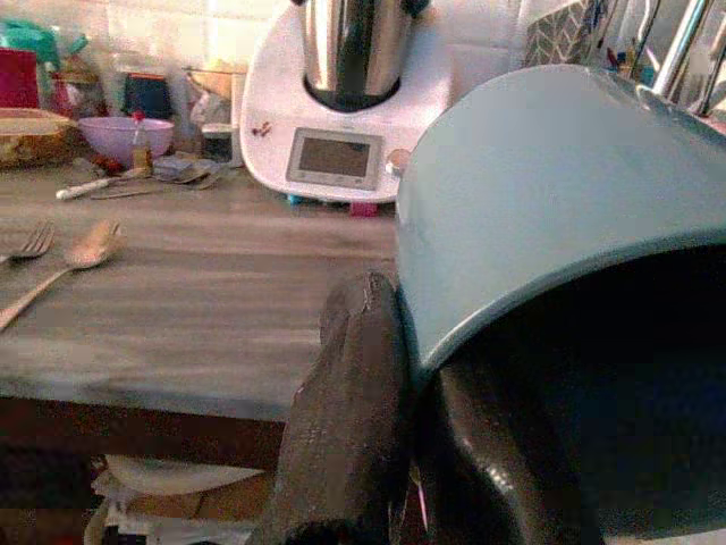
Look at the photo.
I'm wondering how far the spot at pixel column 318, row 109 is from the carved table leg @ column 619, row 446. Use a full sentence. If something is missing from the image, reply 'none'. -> none
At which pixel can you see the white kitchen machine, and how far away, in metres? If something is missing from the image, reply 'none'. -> column 342, row 102, 0.653 m
